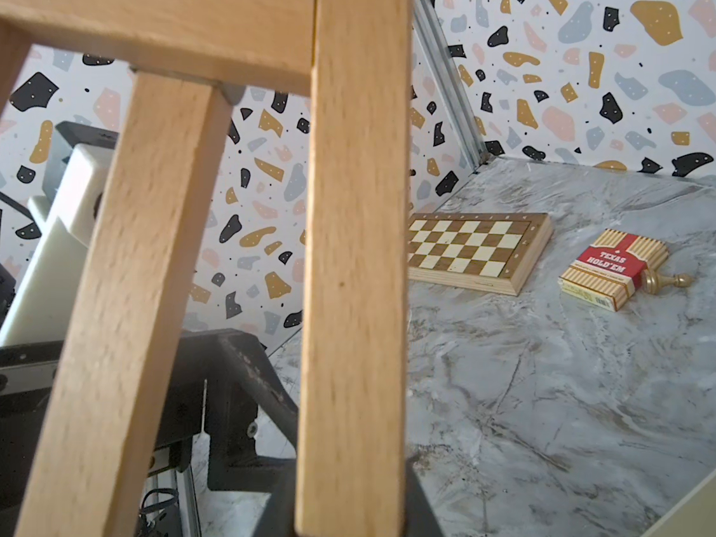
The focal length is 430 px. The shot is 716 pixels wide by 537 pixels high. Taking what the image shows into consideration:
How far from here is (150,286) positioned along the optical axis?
0.296 feet

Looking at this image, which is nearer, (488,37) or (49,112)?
(49,112)

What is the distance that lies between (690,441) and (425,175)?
59.8 cm

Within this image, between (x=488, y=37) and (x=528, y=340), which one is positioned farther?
(x=488, y=37)

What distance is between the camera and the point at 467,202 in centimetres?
74.7

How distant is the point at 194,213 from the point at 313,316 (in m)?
0.041

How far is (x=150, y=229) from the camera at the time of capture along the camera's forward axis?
0.091 m

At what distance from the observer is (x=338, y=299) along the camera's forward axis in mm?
75

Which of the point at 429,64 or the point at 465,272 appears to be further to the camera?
the point at 429,64

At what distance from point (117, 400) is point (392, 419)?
0.057 metres

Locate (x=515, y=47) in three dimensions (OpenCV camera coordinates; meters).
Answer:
(0.243, -0.320, 0.652)

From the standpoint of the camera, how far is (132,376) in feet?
0.292

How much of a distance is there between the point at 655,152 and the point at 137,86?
2.221ft

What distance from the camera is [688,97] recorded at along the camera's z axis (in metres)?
0.509

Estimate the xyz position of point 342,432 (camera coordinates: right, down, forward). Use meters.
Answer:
(-0.003, 0.026, 0.075)

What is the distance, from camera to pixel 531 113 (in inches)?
27.93

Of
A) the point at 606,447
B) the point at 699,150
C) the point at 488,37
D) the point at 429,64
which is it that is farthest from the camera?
the point at 429,64

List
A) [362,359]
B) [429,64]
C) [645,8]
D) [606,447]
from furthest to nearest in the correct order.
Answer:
[429,64]
[645,8]
[606,447]
[362,359]

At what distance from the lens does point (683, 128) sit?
0.535m

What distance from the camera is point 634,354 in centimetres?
41.6

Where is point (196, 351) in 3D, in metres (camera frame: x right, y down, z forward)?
(-0.075, 0.035, 0.198)

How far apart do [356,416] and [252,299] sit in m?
0.712

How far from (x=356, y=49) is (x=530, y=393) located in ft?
1.409
